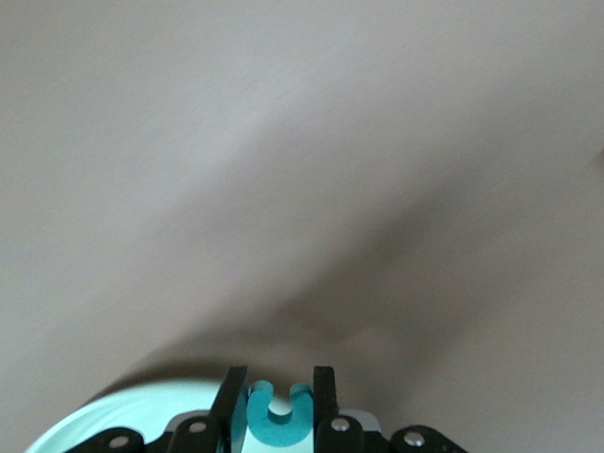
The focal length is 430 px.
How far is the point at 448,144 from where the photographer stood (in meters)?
0.212

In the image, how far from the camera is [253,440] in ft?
0.756

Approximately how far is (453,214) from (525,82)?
2.84 inches

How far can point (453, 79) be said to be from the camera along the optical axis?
207 mm

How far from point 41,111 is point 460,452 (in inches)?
8.76

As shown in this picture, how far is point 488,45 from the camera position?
204 millimetres

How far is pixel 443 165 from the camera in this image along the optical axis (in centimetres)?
21.3

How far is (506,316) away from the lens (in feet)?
0.745

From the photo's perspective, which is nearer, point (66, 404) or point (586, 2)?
point (586, 2)

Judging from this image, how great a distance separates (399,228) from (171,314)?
0.125 metres

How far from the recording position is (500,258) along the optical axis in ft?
0.727

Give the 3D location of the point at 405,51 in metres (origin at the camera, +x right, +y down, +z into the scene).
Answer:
(0.049, -0.083, 0.204)

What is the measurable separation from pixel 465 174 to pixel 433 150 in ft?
0.067

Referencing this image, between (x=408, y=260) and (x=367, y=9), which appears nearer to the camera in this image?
(x=367, y=9)

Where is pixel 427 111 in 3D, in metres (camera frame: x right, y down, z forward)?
(0.061, -0.056, 0.209)

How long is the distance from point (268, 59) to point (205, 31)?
0.104 feet

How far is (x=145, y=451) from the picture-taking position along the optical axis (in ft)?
0.370

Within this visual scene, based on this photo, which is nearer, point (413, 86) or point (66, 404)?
point (413, 86)

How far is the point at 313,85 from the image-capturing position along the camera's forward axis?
0.207m

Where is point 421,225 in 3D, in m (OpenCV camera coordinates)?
(0.061, 0.000, 0.219)

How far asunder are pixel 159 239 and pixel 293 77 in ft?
0.340
